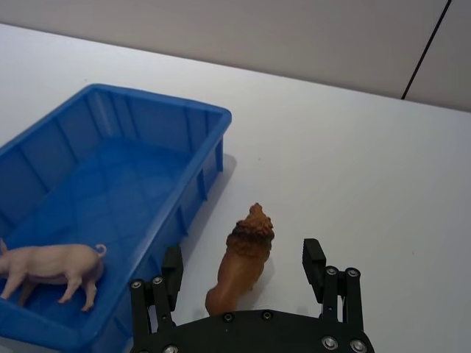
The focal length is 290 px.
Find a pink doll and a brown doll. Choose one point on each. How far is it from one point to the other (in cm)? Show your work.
Pink doll: at (51, 267), depth ≈ 22.0 cm
Brown doll: at (243, 260), depth ≈ 20.4 cm
Offset in the image plane ≈ 14.7 cm
Depth offset = 22.0 − 20.4 = 1.6 cm
Distance = √(offset in the image plane² + depth offset²) = √(14.7² + 1.6²) = 14.8 cm
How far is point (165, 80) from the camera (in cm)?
49.2
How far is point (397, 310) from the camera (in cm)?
23.2
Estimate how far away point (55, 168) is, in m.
0.306
